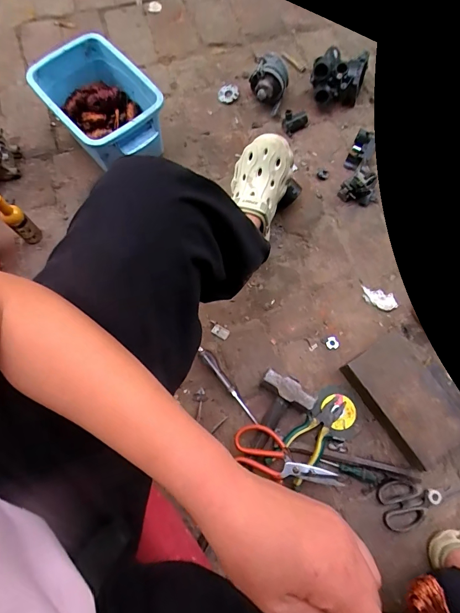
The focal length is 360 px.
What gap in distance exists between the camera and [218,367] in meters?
0.73

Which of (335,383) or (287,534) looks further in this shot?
(335,383)

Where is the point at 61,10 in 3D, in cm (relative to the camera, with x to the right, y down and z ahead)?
(-47.7, -83.9, 101.2)

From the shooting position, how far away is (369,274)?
770mm

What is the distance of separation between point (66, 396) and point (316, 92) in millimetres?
864

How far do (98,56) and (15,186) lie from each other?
1.201 ft

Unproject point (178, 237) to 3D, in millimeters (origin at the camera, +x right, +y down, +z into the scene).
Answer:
(-46, -62, 319)

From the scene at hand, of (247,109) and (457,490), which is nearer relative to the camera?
(457,490)

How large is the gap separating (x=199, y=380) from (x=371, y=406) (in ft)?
1.11

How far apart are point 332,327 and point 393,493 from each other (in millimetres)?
326

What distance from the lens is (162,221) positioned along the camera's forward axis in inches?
12.34

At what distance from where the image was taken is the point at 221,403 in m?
0.73

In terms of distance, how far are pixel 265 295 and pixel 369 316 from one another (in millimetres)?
222

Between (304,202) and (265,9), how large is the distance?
1.543ft

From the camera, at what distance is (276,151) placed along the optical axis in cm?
64.5

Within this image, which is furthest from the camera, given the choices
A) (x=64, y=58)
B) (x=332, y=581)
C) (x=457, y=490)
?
(x=64, y=58)

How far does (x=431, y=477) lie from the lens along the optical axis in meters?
0.66

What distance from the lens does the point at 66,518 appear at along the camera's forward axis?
1.120 feet

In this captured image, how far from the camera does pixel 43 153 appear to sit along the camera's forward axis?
0.91 meters

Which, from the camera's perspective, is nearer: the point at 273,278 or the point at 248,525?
the point at 248,525

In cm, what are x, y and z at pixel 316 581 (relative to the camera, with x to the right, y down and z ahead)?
(4.8, 15.4, 20.0)

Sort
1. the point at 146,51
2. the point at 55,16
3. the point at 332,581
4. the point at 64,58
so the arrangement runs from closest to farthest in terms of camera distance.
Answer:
the point at 332,581 < the point at 64,58 < the point at 146,51 < the point at 55,16

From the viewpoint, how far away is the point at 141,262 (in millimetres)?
325
